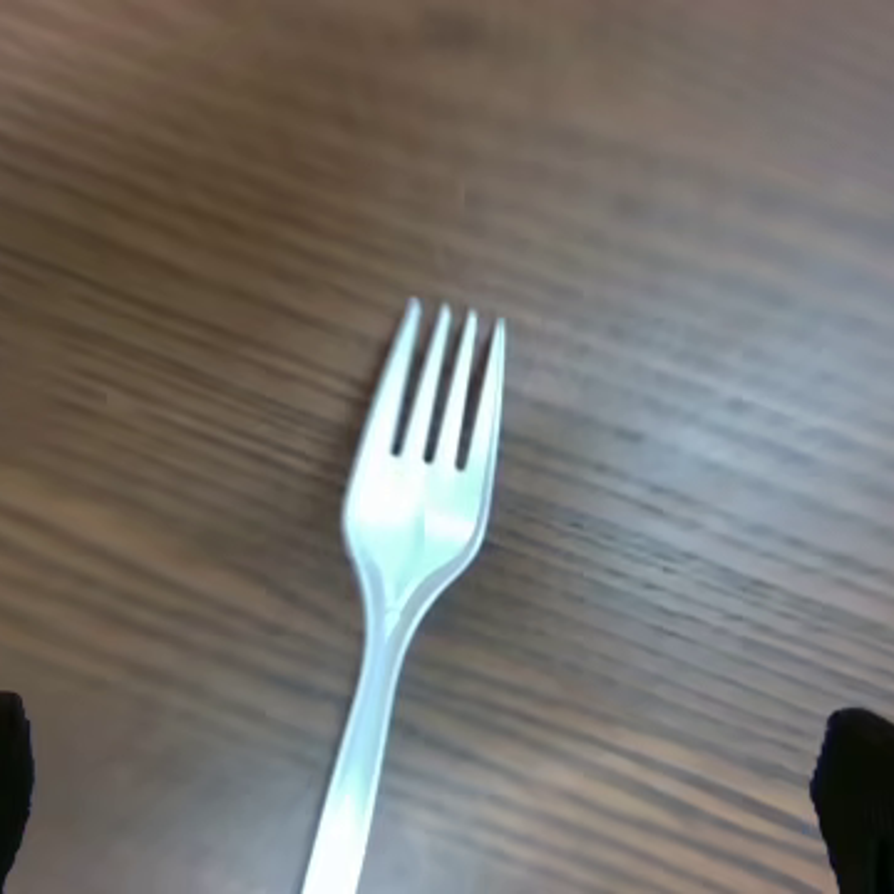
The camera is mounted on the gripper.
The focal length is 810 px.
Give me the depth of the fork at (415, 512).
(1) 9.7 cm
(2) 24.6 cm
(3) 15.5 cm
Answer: 3
